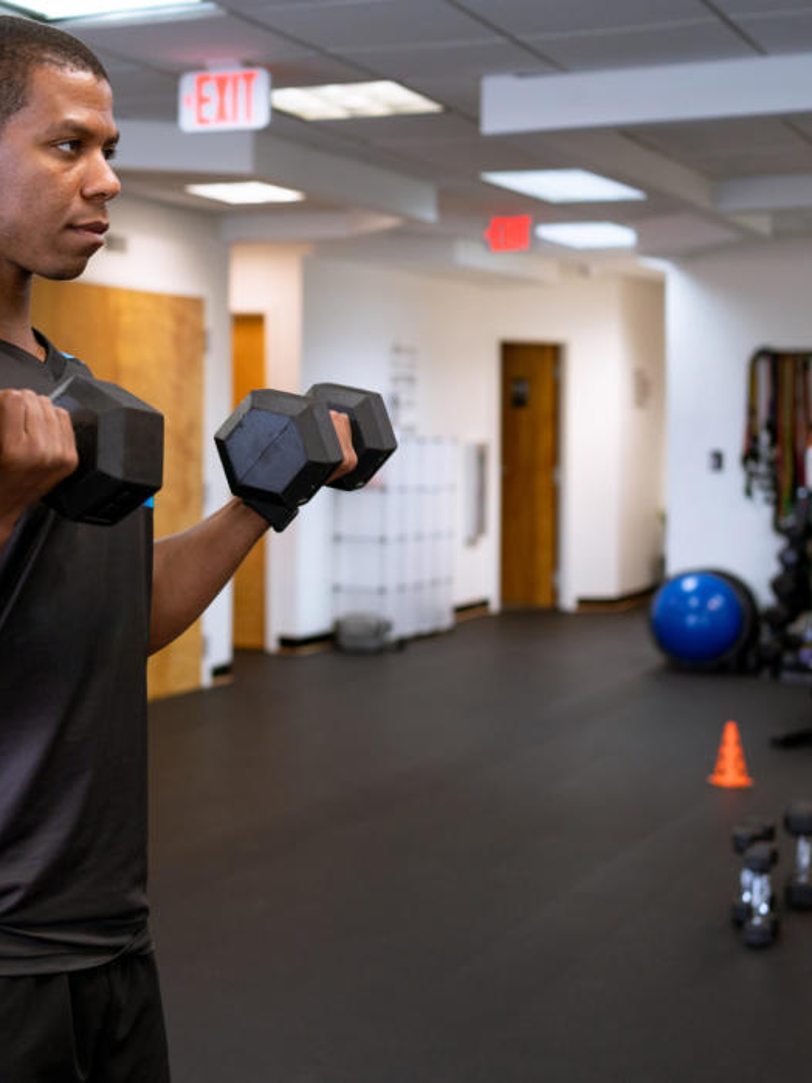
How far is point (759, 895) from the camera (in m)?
4.45
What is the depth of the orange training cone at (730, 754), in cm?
666.8
